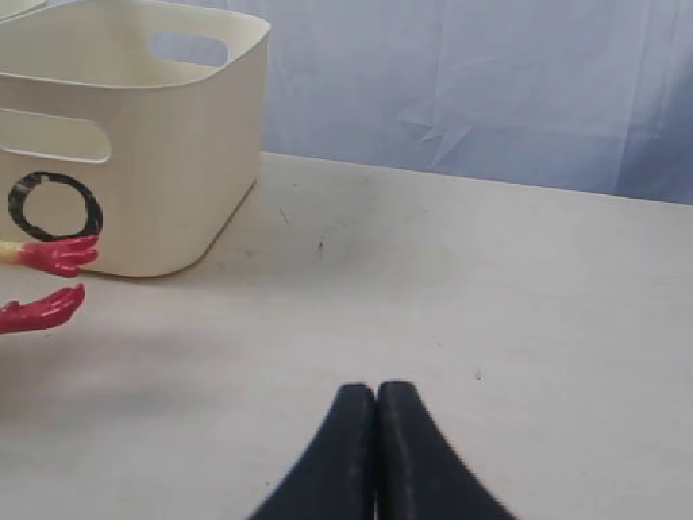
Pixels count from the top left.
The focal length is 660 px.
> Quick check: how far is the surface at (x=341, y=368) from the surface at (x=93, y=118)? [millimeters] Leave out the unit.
210
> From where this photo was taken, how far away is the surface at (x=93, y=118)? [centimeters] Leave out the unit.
39.8
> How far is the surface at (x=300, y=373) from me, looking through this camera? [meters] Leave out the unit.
0.412
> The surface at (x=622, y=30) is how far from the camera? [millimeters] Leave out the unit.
685
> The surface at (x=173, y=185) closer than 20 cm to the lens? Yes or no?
No.
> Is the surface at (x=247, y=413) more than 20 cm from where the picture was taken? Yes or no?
Yes.
